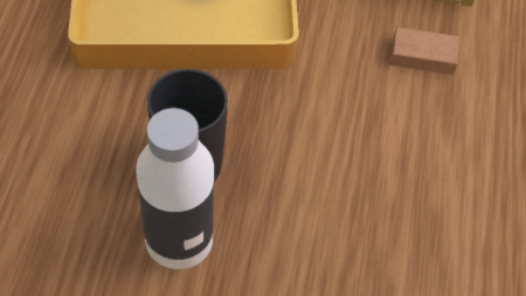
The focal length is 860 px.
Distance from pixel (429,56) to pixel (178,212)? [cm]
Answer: 27
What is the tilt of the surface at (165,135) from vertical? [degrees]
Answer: 90
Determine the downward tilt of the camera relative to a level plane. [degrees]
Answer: 56
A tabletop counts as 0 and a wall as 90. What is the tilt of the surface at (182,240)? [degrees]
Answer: 90
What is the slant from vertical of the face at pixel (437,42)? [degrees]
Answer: 90
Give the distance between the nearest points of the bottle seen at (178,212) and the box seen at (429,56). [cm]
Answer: 21
